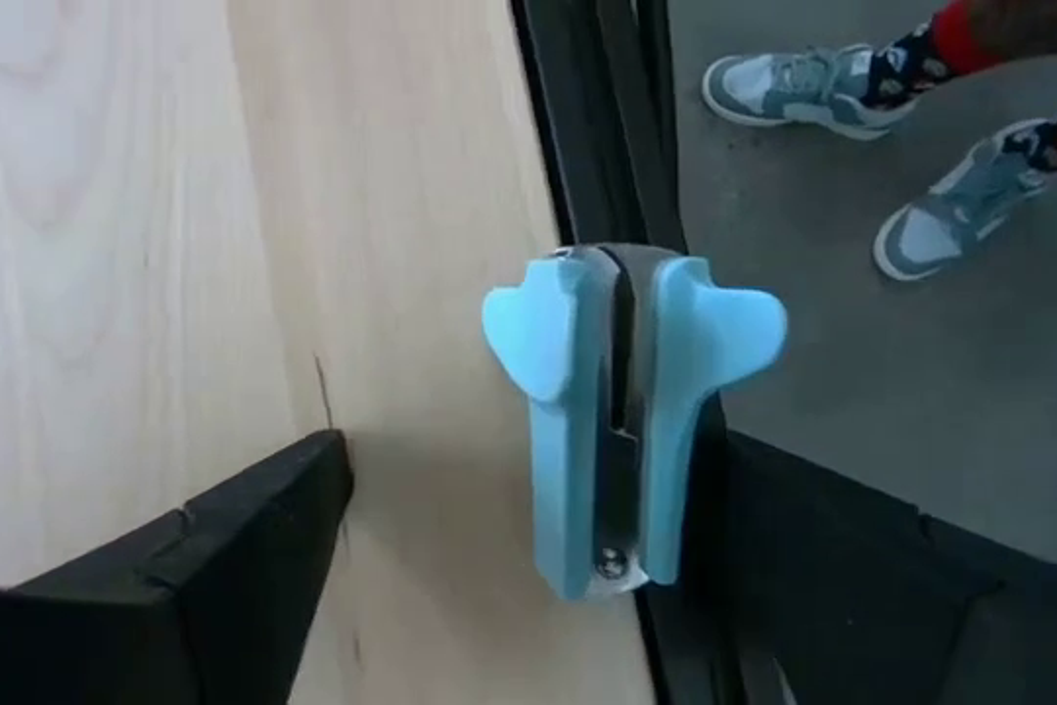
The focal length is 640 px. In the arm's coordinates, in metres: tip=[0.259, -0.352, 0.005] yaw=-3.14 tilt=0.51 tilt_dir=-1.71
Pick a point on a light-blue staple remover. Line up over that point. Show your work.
Light-blue staple remover: at (621, 335)
Where the gripper would land: (524, 469)
Offset right in the picture ≈ 0.010 m
Offset up in the picture ≈ 0.018 m
Picture right, in the arm's axes = (cos(yaw), sin(yaw)) = (cos(-3.14), sin(-3.14)) = (-1.000, -0.002)
Picture up, in the arm's axes = (-sin(yaw), cos(yaw)) = (0.002, -1.000)
Move = offset right × picture right + offset up × picture up = 0.010 × (-1.000, -0.002) + 0.018 × (0.002, -1.000) = (-0.010, -0.018) m
Target = tip + move = (0.259, -0.352) + (-0.010, -0.018) = (0.249, -0.370) m
Distance to move = √((-0.010)² + (-0.018)²) = 0.021 m
Lined up before the move (within 0.02 m)? 0.021 ≥ 0.02, so no
